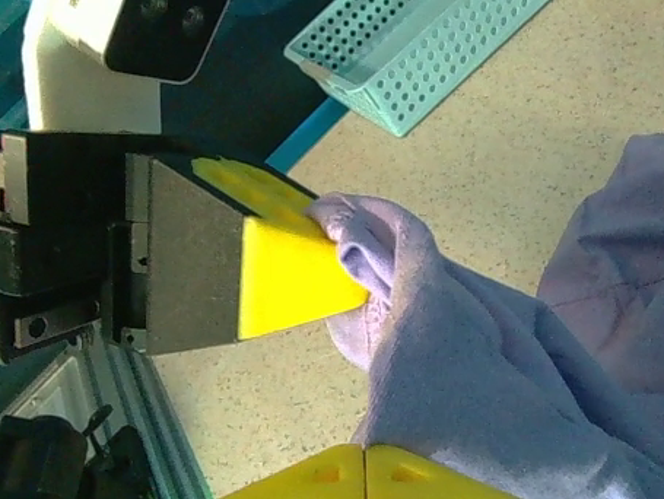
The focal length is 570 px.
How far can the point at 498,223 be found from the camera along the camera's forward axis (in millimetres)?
473

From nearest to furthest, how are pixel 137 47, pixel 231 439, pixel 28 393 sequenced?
pixel 137 47
pixel 231 439
pixel 28 393

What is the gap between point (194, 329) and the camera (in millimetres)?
164

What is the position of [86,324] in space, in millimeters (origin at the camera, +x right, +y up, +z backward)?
(-77, -24, -183)

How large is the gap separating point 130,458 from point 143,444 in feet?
0.066

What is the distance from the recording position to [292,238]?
0.502 feet

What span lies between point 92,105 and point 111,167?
0.084 ft

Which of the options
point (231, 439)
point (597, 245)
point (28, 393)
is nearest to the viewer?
point (597, 245)

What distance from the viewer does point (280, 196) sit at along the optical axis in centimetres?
18.0

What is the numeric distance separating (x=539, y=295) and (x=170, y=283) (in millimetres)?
303

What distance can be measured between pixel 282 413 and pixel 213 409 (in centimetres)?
8.5

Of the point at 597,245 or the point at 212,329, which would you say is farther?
the point at 597,245

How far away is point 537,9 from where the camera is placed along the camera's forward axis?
0.605 m

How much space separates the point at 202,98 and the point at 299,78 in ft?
0.428

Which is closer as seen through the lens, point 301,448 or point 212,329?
point 212,329

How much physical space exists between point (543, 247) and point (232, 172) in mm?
322

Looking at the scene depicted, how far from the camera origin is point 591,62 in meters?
0.523

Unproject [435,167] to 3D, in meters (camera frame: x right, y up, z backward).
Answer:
(0.102, 0.081, -0.558)

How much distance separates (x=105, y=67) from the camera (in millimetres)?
163

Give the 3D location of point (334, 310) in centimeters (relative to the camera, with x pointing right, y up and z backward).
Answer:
(0.1, -1.7, -16.1)

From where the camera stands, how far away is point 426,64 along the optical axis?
1.890 ft

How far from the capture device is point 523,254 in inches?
17.36

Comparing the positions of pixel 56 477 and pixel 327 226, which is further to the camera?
pixel 56 477
